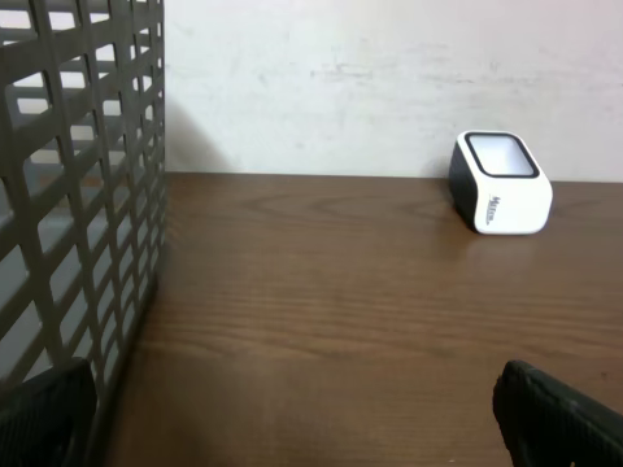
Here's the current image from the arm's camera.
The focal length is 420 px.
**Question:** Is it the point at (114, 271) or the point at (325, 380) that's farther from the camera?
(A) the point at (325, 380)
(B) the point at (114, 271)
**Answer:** A

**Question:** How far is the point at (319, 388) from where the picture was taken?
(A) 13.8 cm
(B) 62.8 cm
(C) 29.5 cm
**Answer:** C

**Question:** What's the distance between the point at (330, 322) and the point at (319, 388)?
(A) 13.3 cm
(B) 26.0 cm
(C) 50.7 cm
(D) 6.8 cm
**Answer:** D

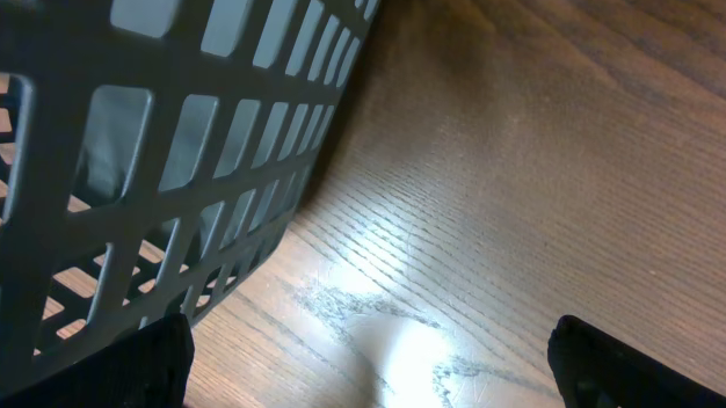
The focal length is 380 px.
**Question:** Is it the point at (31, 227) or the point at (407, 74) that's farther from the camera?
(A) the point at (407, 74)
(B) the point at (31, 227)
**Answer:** A

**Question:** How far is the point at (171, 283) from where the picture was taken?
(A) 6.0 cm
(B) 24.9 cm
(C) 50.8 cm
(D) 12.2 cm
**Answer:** D

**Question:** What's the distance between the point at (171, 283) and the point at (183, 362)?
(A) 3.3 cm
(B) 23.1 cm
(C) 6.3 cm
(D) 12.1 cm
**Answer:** A

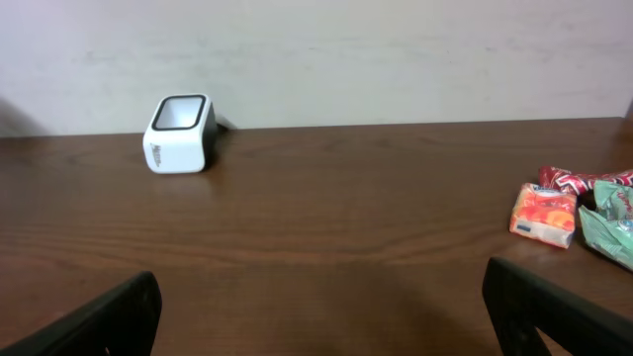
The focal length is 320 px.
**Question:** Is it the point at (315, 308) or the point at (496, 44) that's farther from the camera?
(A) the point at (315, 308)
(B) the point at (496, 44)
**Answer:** B

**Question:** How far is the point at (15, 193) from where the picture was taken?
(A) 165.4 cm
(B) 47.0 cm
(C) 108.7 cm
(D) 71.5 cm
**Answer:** B

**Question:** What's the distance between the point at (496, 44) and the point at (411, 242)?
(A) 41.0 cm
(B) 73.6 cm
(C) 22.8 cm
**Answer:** A

